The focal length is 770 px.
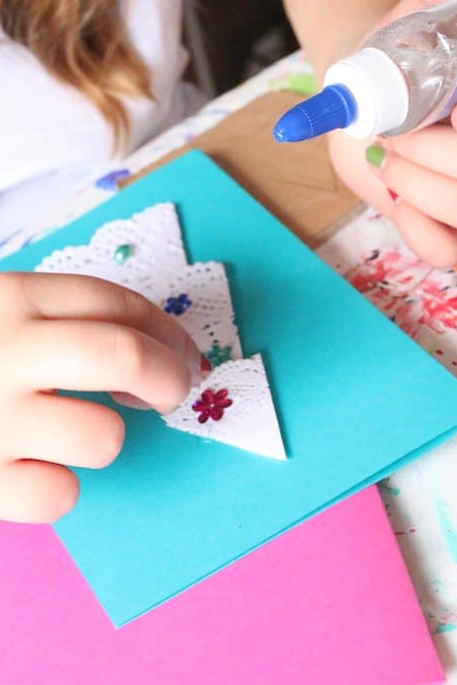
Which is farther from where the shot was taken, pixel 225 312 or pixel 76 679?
pixel 225 312

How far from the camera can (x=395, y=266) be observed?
0.49 meters

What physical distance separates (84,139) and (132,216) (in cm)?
16

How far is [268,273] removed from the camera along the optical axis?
1.60ft

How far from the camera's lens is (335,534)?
37cm

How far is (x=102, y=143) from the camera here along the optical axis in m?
0.69

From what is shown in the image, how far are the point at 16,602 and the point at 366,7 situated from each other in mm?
453

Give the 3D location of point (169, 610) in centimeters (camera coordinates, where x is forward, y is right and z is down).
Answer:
(36, -3, 13)

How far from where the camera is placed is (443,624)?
34 cm

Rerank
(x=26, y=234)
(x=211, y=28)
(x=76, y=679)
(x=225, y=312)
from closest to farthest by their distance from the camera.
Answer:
(x=76, y=679)
(x=225, y=312)
(x=26, y=234)
(x=211, y=28)

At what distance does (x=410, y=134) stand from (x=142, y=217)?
0.69ft

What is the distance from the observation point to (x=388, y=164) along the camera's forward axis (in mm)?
446

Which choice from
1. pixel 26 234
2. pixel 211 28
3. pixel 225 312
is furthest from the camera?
pixel 211 28

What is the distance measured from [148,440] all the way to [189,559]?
0.07m

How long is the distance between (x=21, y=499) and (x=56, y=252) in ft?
0.77

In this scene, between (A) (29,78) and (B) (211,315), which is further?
(A) (29,78)

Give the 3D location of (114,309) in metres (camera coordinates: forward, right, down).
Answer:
(0.36, -0.05, -0.01)

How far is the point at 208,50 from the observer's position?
118 centimetres

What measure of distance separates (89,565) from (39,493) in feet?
0.16

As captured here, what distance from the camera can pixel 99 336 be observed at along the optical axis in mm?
331

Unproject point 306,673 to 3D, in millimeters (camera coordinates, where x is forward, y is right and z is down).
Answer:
(327, 33, 142)

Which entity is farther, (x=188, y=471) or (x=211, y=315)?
(x=211, y=315)

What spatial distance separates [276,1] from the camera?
1355mm
